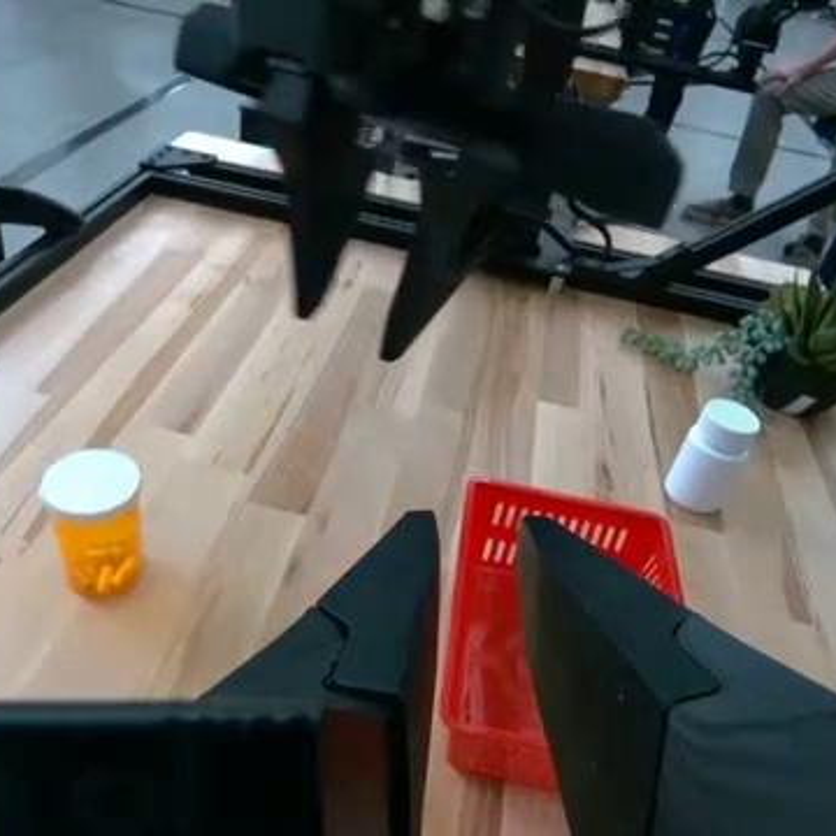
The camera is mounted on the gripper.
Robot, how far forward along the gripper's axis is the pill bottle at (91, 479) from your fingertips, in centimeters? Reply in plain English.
Moving straight along its axis, the tool tip reaches the level of the pill bottle at (91, 479) after 22.9 cm.
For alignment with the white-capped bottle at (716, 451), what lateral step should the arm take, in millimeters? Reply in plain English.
The off-center distance of the white-capped bottle at (716, 451) from the gripper centerline is 179 mm right.
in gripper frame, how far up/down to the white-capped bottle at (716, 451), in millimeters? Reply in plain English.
The gripper's vertical error to the white-capped bottle at (716, 451), expressed in its own frame, is 125 mm down.
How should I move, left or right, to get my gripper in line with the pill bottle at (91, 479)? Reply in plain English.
The side of the gripper that the pill bottle at (91, 479) is on is the left.
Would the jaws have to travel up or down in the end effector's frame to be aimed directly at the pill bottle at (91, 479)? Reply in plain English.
In the gripper frame, pointing straight at the pill bottle at (91, 479) requires the gripper to move down.
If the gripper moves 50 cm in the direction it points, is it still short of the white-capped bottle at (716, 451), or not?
no
